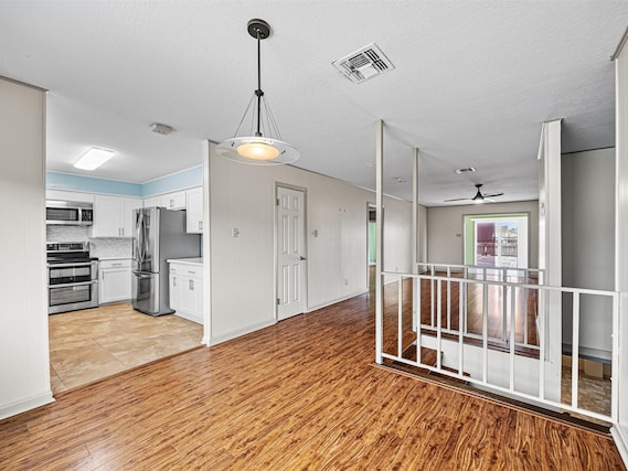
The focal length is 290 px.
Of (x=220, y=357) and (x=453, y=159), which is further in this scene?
(x=453, y=159)

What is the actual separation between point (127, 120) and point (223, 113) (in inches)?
39.5

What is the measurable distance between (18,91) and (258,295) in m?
2.92

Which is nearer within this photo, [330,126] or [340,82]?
[340,82]

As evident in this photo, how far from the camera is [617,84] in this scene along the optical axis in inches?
68.2

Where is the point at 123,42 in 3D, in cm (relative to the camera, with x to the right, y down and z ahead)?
(-110, -112, 168)

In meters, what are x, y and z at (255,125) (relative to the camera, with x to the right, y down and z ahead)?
(-0.59, -1.12, 2.91)

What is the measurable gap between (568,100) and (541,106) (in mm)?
181

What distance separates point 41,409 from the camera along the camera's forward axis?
82.7 inches

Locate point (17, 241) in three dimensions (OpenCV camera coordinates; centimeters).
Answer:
(-212, 4, 209)

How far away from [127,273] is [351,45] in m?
5.82

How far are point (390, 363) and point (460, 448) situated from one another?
3.86 ft

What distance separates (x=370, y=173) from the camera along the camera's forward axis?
4.98 metres

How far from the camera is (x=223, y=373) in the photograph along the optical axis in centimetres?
263

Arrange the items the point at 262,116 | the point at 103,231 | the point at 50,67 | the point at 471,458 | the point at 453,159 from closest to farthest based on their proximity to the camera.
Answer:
the point at 471,458 < the point at 50,67 < the point at 262,116 < the point at 453,159 < the point at 103,231

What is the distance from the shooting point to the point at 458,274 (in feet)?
30.8

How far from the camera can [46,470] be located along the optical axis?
1.56 m

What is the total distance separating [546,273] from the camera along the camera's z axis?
8.73ft

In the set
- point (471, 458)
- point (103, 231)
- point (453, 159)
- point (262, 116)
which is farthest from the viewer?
point (103, 231)

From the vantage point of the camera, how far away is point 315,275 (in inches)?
195

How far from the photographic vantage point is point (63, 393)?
2300 mm

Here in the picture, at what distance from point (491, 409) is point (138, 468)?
89.2 inches
